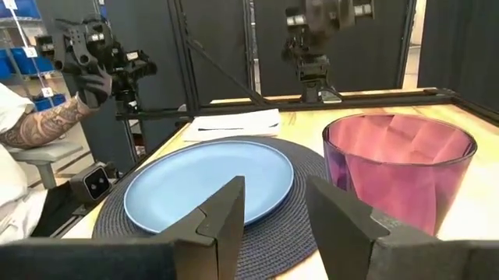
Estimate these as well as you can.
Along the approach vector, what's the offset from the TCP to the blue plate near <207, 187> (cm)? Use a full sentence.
Counting only the direction the gripper points, the blue plate near <207, 187> is ahead of the jaw tips by 26.2 centimetres.

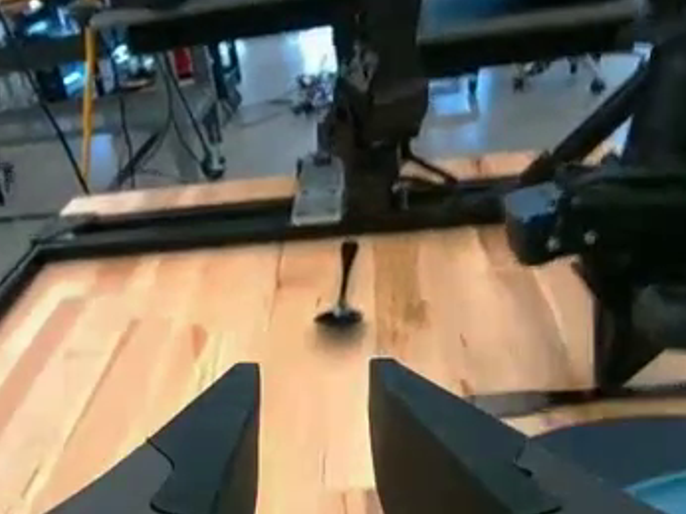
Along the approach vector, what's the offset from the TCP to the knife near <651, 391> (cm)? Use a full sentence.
Counting only the direction the gripper points, the knife near <651, 391> is ahead of the jaw tips by 26.6 centimetres.

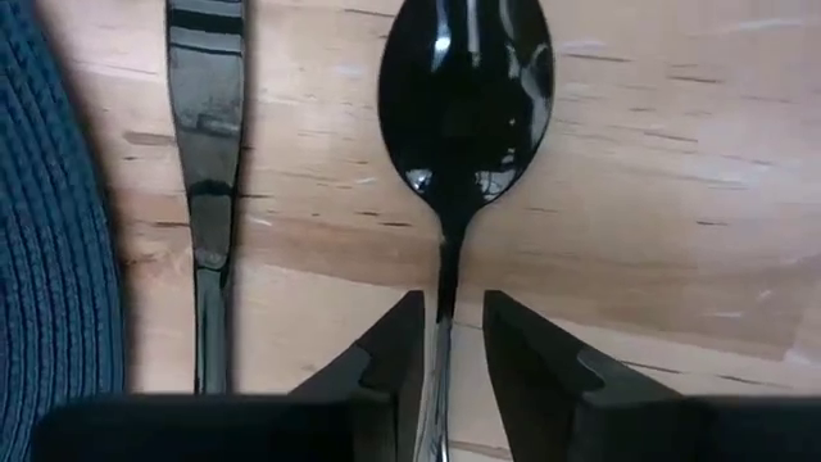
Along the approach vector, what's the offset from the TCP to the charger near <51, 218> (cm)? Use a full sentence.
Counting only the direction the gripper points, the charger near <51, 218> is ahead of the jaw tips by 1.7 centimetres.

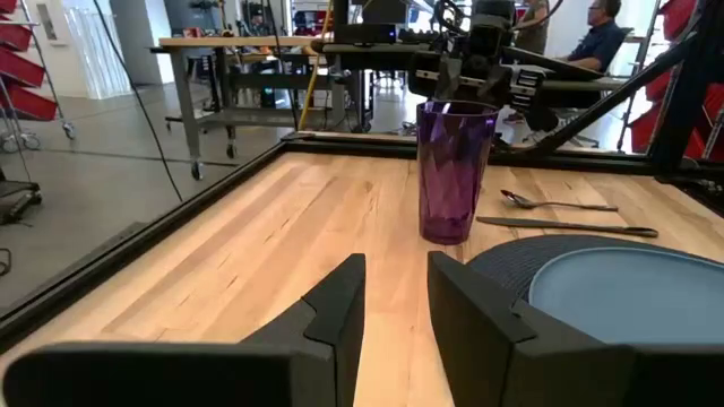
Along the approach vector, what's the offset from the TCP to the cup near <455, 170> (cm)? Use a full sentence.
Counting only the direction the gripper points, the cup near <455, 170> is ahead of the jaw tips by 29.2 centimetres.

